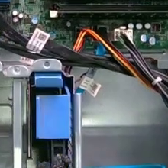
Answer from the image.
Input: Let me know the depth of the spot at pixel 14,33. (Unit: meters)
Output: approx. 0.250 m
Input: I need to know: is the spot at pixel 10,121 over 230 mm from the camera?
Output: yes
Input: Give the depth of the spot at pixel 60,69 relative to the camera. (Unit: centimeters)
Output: approx. 18.1 cm
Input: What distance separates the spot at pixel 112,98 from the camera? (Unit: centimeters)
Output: approx. 35.3 cm
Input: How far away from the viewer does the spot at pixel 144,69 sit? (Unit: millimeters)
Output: approx. 282 mm
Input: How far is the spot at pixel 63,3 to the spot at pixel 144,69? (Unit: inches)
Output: approx. 4.2 in
